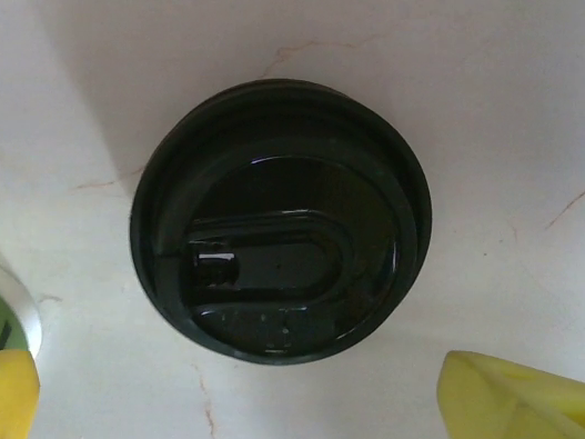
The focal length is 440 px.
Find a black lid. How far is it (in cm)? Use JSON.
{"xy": [282, 215], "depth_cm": 11.3}
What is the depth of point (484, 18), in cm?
12.3
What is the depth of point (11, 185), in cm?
15.4
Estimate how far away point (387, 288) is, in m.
0.12
